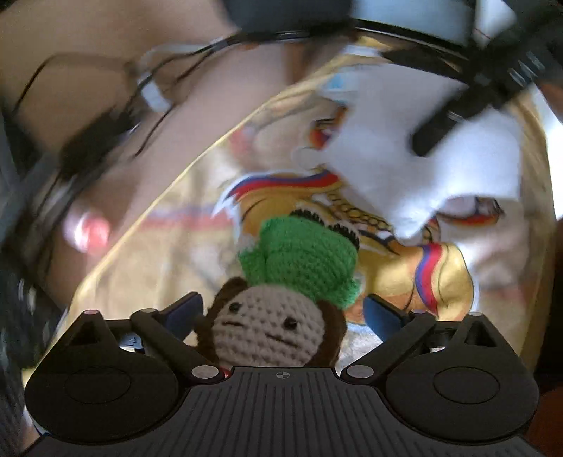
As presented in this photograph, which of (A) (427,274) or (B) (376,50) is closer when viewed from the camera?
(A) (427,274)

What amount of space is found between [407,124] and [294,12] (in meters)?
0.226

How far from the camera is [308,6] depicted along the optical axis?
22.3cm

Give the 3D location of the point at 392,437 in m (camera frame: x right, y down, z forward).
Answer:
(0.021, 0.039, 0.035)

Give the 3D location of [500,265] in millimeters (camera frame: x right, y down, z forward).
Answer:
(162, 25, 144)

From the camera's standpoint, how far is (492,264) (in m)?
0.146

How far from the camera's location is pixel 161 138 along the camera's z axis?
28.6cm

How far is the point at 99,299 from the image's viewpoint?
0.602 feet

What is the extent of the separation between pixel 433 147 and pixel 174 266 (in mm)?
194

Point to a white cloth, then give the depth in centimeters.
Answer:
(422, 169), 14.3 centimeters

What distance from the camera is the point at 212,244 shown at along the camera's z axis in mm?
194

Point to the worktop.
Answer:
(88, 46)

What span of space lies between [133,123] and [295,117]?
23.0 cm

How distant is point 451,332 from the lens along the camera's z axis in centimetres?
7.7

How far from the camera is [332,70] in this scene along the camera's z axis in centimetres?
30.2

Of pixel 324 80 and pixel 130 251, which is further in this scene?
pixel 324 80

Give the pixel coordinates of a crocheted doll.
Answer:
(278,316)

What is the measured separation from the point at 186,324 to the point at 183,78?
0.371 metres

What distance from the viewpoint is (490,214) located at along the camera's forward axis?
16.5cm

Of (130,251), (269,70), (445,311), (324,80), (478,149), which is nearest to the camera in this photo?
(478,149)

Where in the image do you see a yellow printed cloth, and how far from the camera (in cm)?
(158, 253), 19.7 cm
